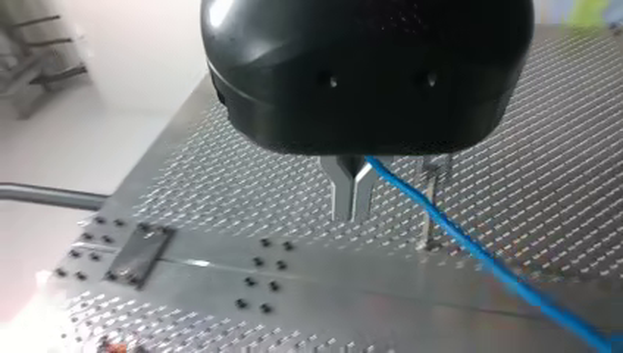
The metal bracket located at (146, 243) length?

Roughly 8.6 cm

